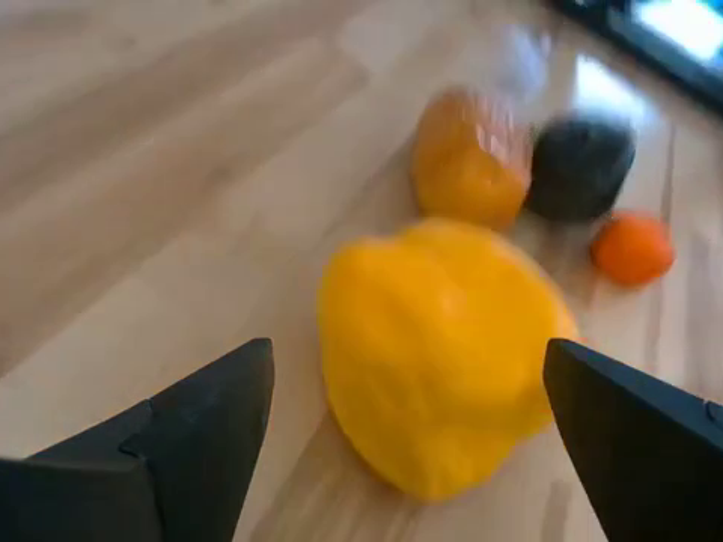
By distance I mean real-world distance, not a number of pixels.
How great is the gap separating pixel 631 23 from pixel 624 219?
0.348m

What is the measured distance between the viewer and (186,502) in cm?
6.6

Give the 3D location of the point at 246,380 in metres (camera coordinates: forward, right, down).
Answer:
(0.086, -0.020, 0.019)

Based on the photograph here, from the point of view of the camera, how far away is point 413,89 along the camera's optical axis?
1.027 feet

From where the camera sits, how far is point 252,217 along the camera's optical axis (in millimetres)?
210

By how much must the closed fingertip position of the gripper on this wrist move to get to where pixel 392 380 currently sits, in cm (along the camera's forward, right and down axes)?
(2.3, -0.4, 0.9)

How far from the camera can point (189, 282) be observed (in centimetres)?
18.3

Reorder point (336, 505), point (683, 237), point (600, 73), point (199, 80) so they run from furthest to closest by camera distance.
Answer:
point (600, 73) > point (683, 237) > point (199, 80) > point (336, 505)

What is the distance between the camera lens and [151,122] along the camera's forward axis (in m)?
0.221

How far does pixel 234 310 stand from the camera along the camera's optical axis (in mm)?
183

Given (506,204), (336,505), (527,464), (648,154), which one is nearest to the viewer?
(336,505)

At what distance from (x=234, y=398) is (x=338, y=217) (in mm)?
154

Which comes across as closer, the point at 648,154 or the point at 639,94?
the point at 648,154

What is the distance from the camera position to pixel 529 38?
429mm

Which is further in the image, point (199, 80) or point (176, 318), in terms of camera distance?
point (199, 80)

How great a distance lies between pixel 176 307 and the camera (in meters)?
0.176

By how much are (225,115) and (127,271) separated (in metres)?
0.101

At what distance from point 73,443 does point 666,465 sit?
0.264 ft

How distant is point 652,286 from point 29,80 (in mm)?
337

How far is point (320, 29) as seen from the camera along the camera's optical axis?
1.033 feet

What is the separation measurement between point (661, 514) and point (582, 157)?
210mm

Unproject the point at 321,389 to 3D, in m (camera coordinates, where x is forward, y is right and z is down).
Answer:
(0.177, -0.014, 0.043)

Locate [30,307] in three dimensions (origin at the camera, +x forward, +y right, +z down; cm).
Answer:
(15.9, -10.7, 1.2)

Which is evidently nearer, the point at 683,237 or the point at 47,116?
the point at 47,116

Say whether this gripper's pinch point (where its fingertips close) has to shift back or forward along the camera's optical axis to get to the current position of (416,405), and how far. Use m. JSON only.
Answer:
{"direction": "forward", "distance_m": 0.020}

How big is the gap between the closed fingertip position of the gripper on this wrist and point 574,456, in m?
0.036

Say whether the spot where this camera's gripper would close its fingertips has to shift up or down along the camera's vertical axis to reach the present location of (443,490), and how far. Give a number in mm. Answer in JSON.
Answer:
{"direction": "down", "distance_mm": 41}
